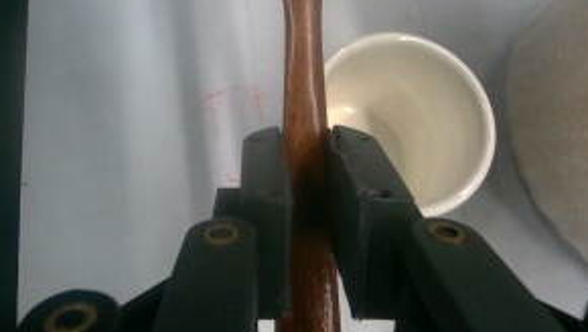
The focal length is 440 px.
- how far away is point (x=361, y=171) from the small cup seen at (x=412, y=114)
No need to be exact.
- around 11 cm
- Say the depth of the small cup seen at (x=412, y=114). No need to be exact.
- around 18 cm
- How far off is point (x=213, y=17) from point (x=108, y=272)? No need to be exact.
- around 13 cm
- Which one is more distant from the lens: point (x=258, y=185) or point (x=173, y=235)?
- point (x=173, y=235)
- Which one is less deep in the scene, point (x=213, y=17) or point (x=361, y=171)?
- point (x=361, y=171)
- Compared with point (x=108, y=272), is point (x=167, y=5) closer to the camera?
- no
